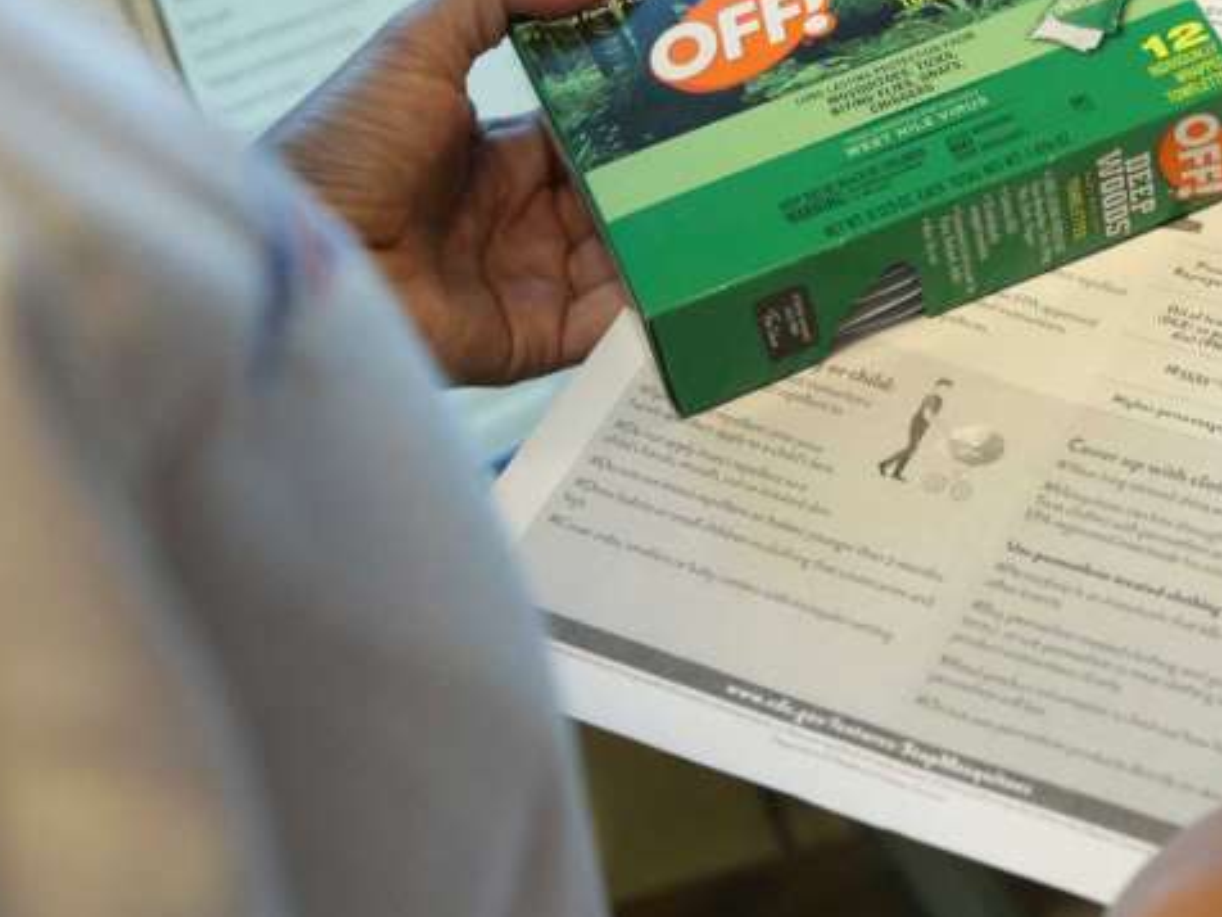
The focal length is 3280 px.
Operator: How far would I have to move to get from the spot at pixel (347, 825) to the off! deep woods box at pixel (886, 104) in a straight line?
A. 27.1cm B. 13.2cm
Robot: A
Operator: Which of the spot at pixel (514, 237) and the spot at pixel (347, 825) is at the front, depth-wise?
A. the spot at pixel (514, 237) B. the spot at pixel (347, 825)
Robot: B
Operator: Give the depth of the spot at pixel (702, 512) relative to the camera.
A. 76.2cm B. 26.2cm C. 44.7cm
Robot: A
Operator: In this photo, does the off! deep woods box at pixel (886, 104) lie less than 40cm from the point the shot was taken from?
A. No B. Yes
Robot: A
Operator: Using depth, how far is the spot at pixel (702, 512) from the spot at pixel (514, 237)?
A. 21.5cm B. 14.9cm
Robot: B
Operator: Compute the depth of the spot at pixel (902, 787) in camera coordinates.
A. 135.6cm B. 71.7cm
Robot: B
